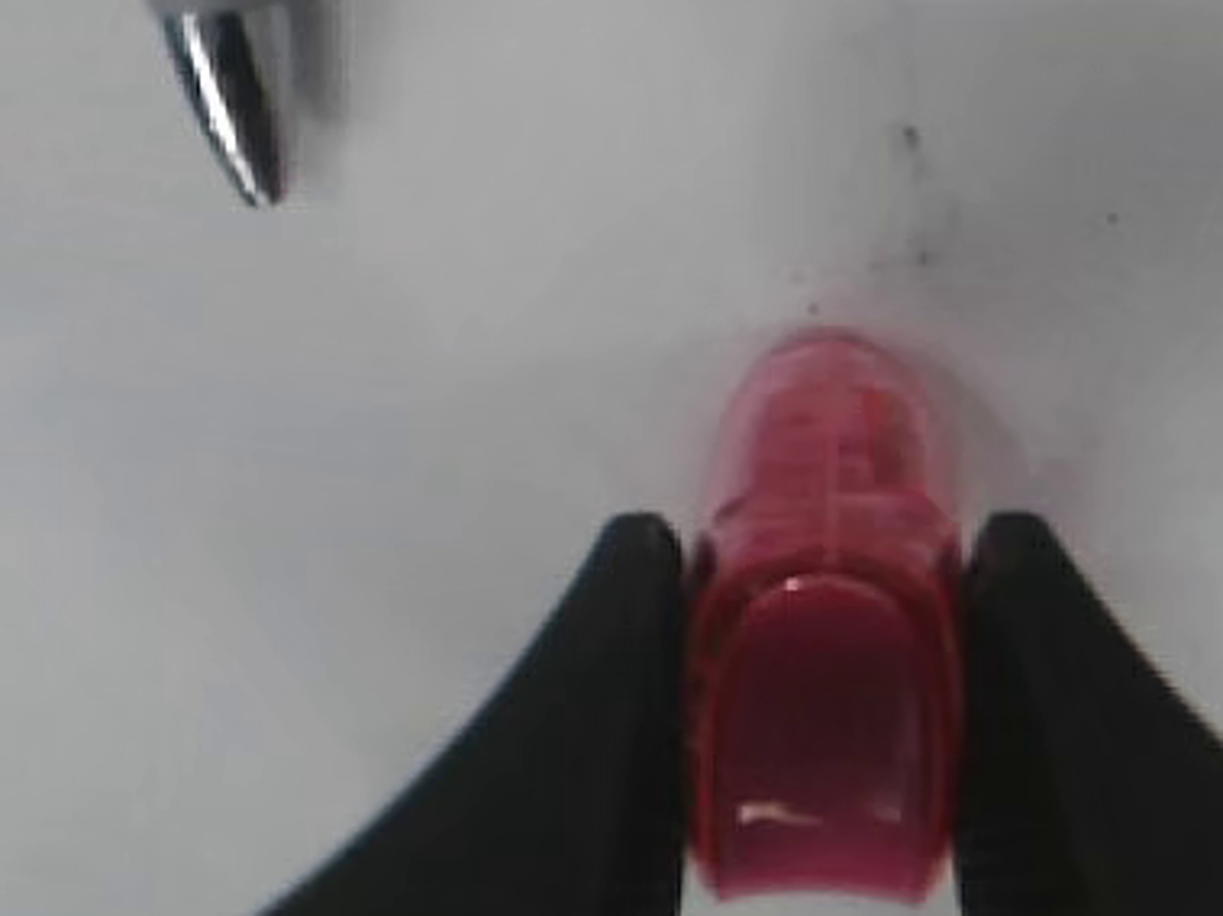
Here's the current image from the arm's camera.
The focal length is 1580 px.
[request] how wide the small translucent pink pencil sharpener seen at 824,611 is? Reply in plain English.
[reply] Around 0.017 m across.
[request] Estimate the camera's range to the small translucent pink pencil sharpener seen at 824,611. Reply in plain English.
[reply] Approximately 0.102 m.
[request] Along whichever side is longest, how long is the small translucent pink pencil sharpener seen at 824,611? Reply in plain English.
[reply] It comes to about 0.043 m.
